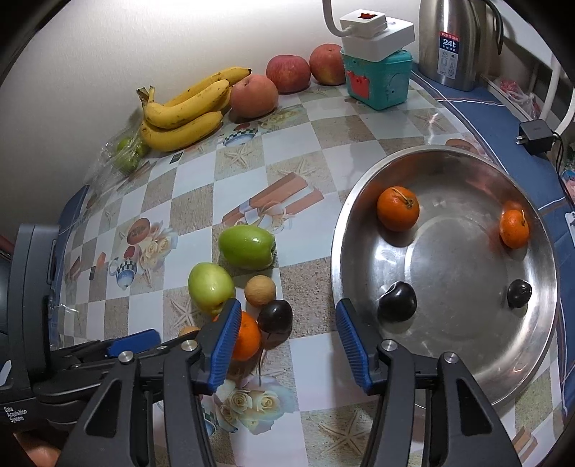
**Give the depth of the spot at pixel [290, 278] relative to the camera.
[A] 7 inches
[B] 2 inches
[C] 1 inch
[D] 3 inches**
A

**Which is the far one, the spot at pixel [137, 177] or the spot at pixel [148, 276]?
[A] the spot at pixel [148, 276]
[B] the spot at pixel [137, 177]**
B

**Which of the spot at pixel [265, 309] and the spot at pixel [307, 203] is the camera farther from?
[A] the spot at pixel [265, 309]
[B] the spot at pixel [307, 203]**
B

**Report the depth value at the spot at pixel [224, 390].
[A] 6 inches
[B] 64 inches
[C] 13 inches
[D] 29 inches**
A

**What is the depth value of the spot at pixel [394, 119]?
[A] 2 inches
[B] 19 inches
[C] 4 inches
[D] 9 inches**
D

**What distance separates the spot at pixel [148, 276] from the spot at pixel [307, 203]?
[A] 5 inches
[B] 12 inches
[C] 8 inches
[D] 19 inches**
C

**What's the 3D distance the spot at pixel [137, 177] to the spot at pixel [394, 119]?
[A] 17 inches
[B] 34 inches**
A

